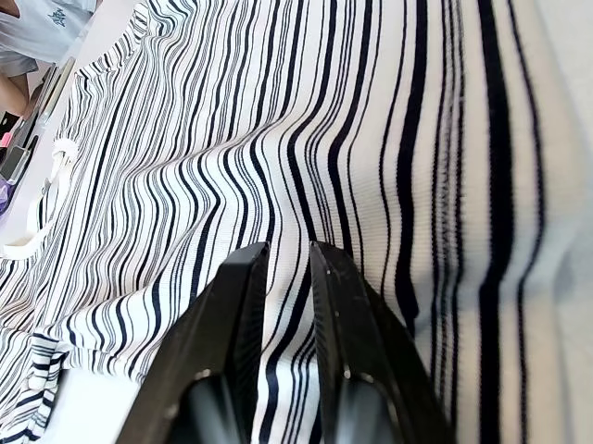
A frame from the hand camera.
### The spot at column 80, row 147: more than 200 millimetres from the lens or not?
yes

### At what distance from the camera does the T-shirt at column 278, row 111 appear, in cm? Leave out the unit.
15.0

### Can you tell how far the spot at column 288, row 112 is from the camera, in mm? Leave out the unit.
144

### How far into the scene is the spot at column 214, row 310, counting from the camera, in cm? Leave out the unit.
6.4

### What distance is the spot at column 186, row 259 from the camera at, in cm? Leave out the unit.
14.4

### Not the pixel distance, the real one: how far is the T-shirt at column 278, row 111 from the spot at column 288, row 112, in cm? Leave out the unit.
0.9

